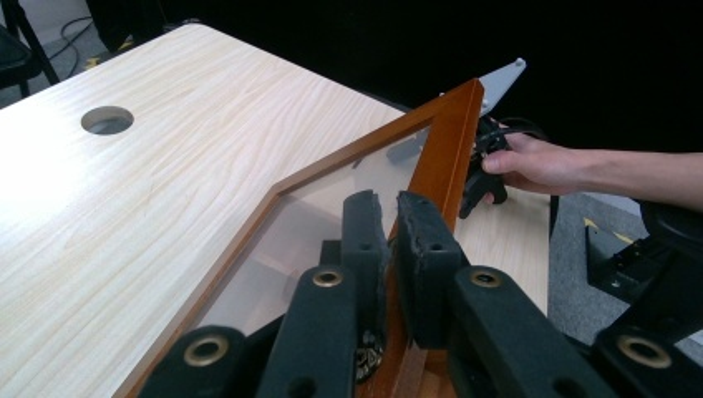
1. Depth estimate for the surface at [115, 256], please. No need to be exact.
0.30 m
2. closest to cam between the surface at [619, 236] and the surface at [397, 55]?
the surface at [397, 55]
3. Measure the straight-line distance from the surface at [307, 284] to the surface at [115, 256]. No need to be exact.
0.30 m
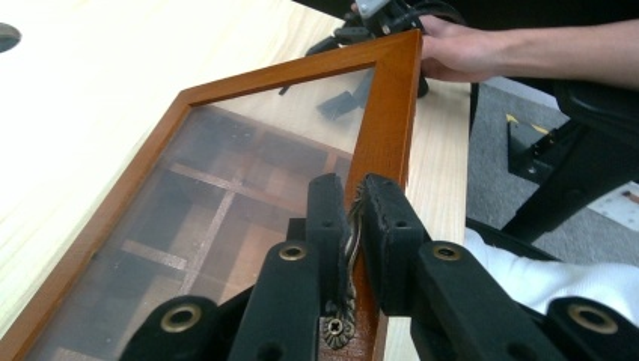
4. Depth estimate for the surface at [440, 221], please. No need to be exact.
0.34 m
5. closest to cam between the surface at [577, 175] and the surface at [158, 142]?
the surface at [158, 142]
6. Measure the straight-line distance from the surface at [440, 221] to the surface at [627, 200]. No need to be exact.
1.37 m
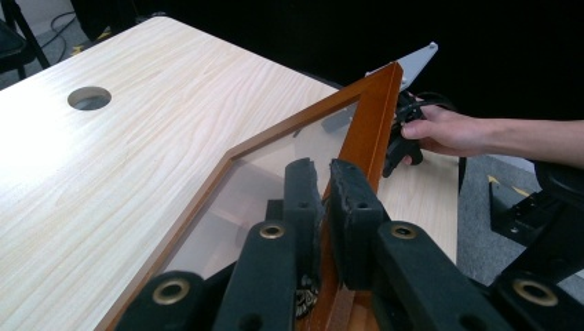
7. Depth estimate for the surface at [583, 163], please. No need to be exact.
0.35 m
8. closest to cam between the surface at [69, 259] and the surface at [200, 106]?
the surface at [69, 259]
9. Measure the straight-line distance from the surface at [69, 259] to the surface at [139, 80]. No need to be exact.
0.27 m
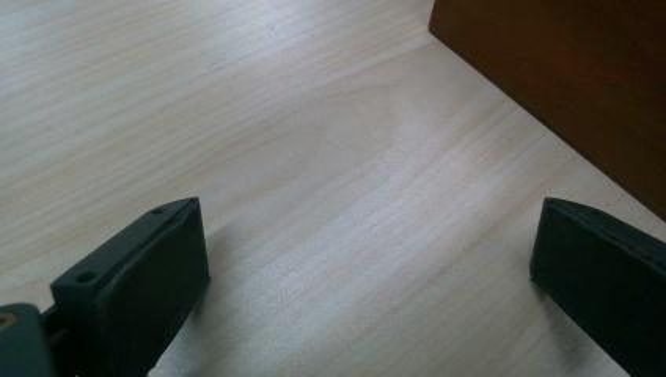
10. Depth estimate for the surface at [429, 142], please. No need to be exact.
0.14 m
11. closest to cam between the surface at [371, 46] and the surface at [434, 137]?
the surface at [434, 137]
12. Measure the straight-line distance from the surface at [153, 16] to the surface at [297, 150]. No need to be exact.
0.11 m
